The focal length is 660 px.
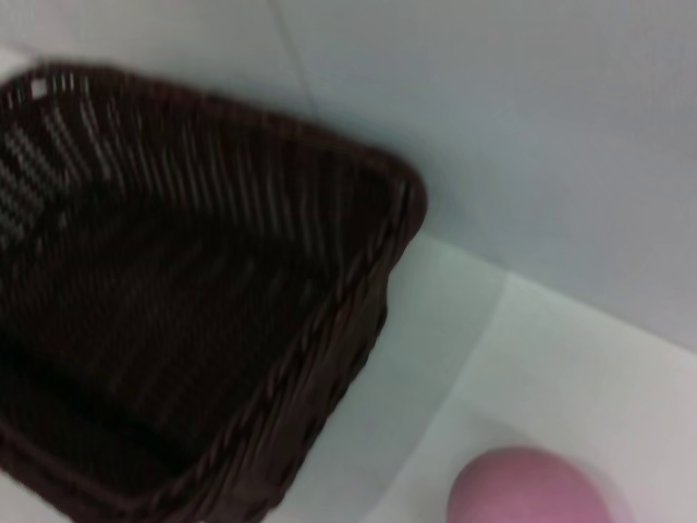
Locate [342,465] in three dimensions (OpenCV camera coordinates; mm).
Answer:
(-6, 98, 320)

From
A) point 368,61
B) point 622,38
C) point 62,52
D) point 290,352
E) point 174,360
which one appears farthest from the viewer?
point 62,52

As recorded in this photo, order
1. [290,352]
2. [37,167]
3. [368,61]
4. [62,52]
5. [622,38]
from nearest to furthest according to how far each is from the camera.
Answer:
[622,38], [290,352], [368,61], [37,167], [62,52]

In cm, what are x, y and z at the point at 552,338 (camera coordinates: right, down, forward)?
(10.0, 3.8, 33.7)

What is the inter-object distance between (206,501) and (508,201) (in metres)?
0.190

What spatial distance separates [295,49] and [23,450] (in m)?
0.213

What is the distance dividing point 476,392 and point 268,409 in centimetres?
13.1

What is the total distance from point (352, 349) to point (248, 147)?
12.7cm

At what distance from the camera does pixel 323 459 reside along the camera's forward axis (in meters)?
0.324

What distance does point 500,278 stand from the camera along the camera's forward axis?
36.5 cm

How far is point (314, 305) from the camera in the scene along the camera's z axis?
1.238 feet

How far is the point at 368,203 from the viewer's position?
1.066 feet

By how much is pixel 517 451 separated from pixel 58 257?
317 mm

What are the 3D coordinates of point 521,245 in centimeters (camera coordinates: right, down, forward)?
(8.5, -0.9, 34.0)

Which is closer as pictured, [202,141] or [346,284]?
[346,284]

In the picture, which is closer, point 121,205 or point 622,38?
point 622,38

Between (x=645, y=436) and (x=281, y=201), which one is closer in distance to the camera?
(x=645, y=436)

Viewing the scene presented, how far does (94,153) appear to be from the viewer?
1.460 ft

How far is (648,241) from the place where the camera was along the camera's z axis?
277mm

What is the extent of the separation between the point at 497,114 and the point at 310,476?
0.189 m

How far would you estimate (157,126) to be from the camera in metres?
0.394

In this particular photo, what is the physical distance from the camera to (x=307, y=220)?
0.370m

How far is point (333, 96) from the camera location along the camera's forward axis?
338mm
